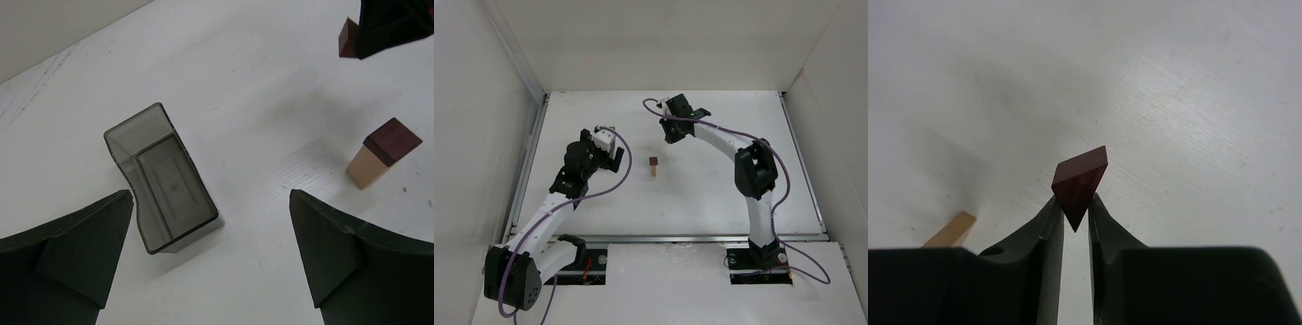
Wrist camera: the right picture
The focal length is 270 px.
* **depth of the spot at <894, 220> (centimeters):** 24.0
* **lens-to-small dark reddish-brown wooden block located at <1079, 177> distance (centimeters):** 12.7
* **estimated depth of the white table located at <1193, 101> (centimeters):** 20.0
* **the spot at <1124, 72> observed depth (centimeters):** 19.7
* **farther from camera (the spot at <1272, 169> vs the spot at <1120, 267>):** spot at <1272, 169>
